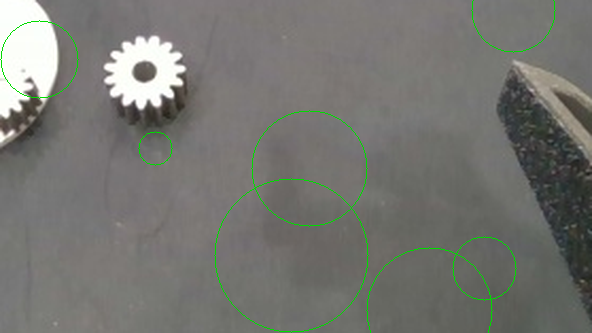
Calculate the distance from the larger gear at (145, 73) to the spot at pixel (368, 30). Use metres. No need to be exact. Estimated: 0.16 meters.
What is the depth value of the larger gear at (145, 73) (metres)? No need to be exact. Estimated at 0.43 meters.
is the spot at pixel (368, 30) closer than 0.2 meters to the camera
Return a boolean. false
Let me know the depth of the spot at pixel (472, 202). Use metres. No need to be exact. Around 0.44 meters.
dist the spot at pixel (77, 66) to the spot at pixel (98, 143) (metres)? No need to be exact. 0.06 meters
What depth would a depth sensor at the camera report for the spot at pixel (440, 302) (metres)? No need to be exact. Maybe 0.42 meters.
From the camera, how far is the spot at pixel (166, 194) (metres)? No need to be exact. 0.43 meters, roughly.
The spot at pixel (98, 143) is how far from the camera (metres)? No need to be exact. The depth is 0.43 meters.
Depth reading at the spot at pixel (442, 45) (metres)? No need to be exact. It's 0.48 meters away.
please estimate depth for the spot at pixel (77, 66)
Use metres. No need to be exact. Its depth is about 0.45 meters.
